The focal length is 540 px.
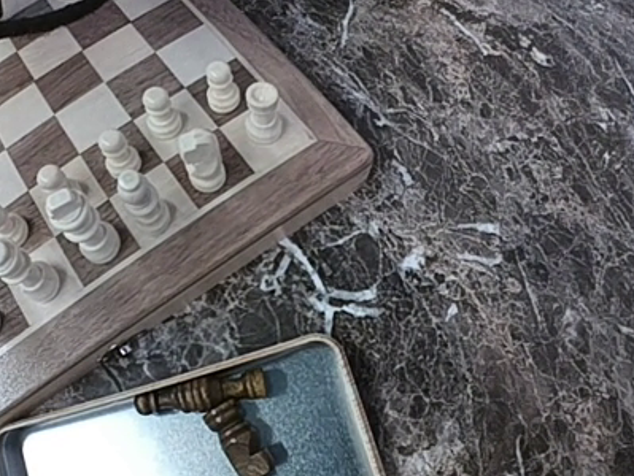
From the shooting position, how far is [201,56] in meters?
0.27

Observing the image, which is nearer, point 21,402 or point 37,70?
point 21,402

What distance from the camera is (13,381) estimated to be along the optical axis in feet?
0.67

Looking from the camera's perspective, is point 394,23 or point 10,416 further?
point 394,23

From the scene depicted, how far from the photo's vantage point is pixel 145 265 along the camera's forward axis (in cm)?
22.6

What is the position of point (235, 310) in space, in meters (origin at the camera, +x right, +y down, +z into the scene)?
(-0.037, 0.033, 0.248)

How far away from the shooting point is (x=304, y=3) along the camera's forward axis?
1.028 feet

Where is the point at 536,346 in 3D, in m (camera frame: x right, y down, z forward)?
(0.110, 0.052, 0.252)

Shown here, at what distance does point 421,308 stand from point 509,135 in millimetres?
114

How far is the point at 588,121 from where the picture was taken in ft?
0.98

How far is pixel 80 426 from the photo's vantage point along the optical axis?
22.3 cm

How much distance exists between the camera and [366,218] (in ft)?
0.88

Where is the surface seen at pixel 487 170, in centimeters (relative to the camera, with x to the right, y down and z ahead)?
(9.1, -3.7, 28.2)

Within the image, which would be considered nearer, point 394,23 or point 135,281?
point 135,281

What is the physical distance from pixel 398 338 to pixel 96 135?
0.570 feet

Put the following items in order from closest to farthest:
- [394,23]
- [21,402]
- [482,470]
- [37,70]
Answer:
1. [21,402]
2. [482,470]
3. [37,70]
4. [394,23]

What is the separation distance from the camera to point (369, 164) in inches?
10.03

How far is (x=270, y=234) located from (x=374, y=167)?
0.07m

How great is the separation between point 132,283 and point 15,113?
11.7 centimetres

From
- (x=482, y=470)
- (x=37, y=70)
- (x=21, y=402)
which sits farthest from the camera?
(x=37, y=70)

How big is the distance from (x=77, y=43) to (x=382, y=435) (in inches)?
9.99

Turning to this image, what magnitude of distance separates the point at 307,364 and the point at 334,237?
6.3cm

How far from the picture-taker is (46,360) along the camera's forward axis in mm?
209
